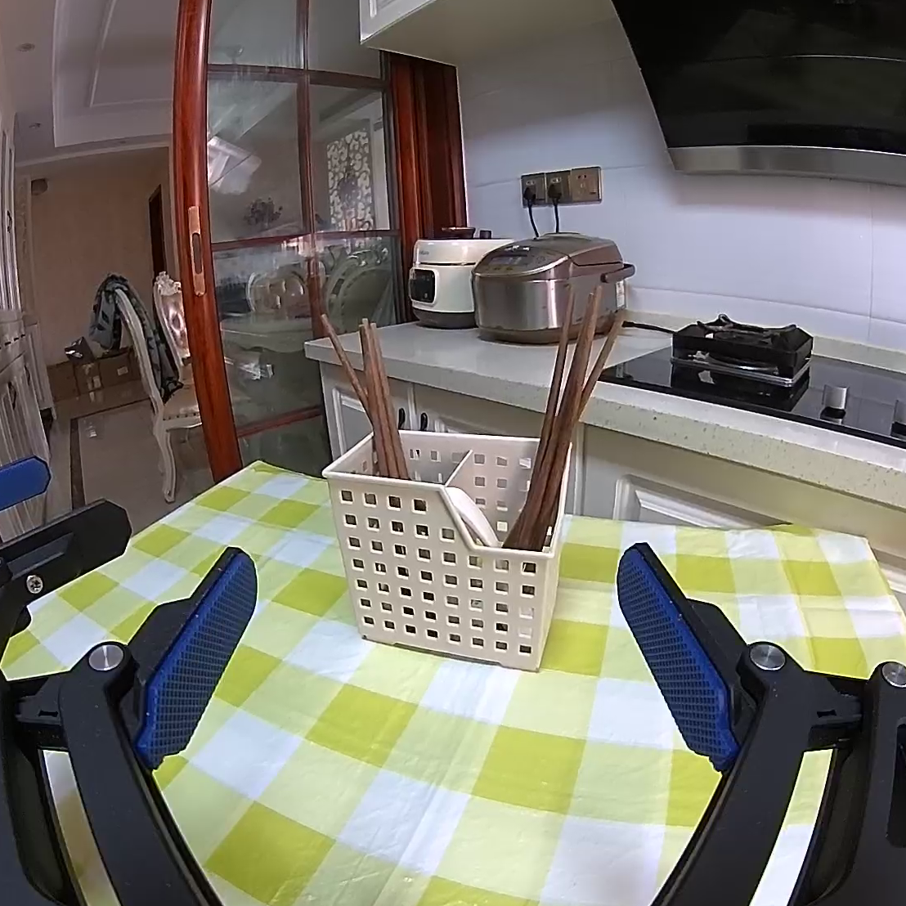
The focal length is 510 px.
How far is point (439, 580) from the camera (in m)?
0.315
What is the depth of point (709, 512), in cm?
55.0
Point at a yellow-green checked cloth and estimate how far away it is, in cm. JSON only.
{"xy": [354, 789], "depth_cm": 23.5}
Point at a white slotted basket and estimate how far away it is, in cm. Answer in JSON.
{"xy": [423, 586], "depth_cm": 32.2}
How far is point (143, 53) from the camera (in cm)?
253.9
